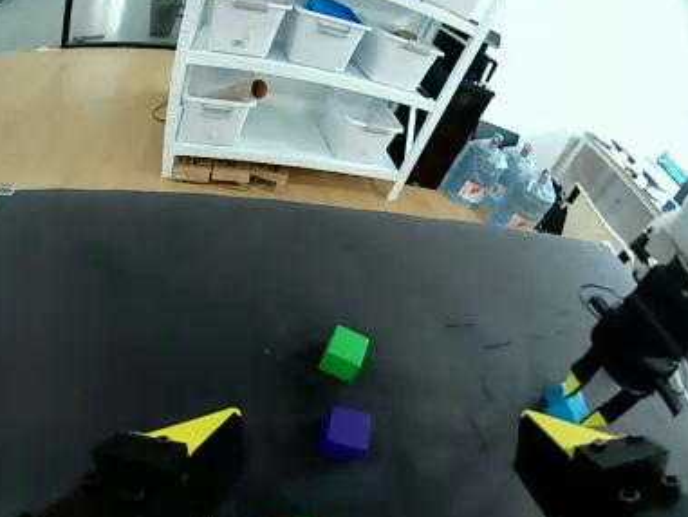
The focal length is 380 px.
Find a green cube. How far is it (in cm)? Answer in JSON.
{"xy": [344, 353], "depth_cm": 29.9}
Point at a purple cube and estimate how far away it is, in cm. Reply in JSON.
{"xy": [347, 432], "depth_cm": 25.2}
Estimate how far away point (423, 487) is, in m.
0.273
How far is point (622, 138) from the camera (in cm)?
269.5
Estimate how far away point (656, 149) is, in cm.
261.4
